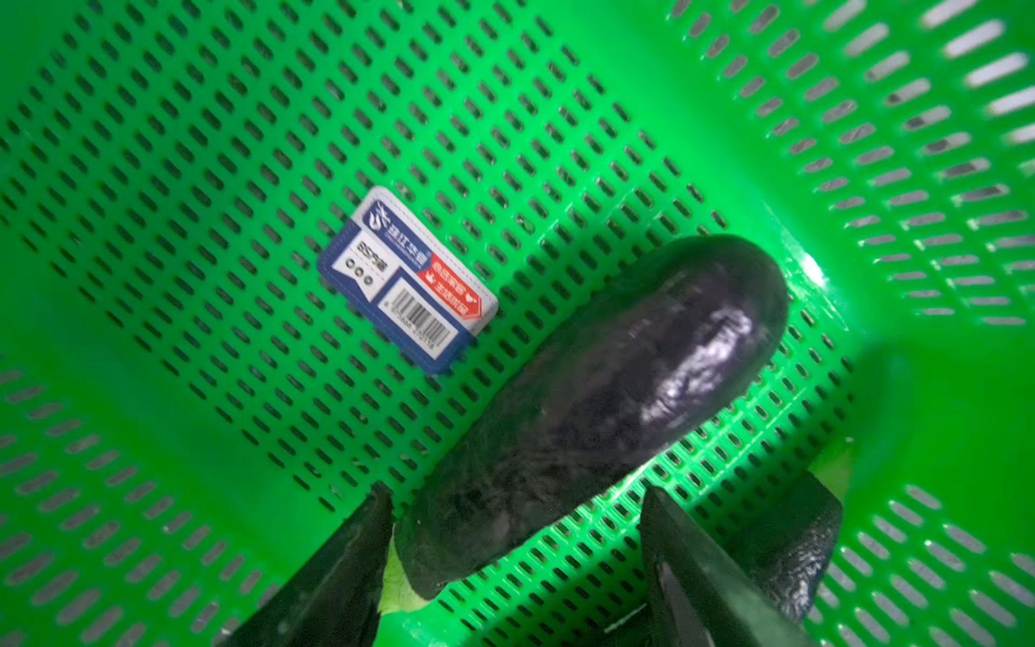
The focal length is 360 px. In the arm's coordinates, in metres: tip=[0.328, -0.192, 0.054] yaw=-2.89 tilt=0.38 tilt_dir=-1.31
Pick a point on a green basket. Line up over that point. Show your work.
Green basket: at (577, 131)
Where the gripper would land: (517, 507)
Offset right in the picture ≈ 0.020 m
Offset up in the picture ≈ 0.103 m
Picture right, in the arm's axes = (cos(yaw), sin(yaw)) = (cos(-2.89), sin(-2.89)) = (-0.969, -0.249)
Picture up, in the arm's axes = (-sin(yaw), cos(yaw)) = (0.249, -0.969)
Move = offset right × picture right + offset up × picture up = 0.020 × (-0.969, -0.249) + 0.103 × (0.249, -0.969) = (0.006, -0.105) m
Target = tip + move = (0.328, -0.192) + (0.006, -0.105) = (0.334, -0.297) m
Distance to move = √(0.006² + (-0.105)²) = 0.105 m
Lined up to begin with (within 0.02 m)? 0.105 ≥ 0.02, so no
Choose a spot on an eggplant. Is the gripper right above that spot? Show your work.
Eggplant: at (670, 342)
Where the gripper would land: (517, 507)
Offset right in the picture ≈ 0.037 m
Offset up in the picture ≈ 0.043 m
Picture right, in the arm's axes = (cos(yaw), sin(yaw)) = (cos(-2.89), sin(-2.89)) = (-0.969, -0.249)
Picture up, in the arm's axes = (-sin(yaw), cos(yaw)) = (0.249, -0.969)
Move = offset right × picture right + offset up × picture up = 0.037 × (-0.969, -0.249) + 0.043 × (0.249, -0.969) = (-0.025, -0.051) m
Target = tip + move = (0.328, -0.192) + (-0.025, -0.051) = (0.303, -0.243) m
Distance to move = √((-0.025)² + (-0.051)²) = 0.057 m
Lined up (within 0.02 m)? 0.057 ≥ 0.02, so no
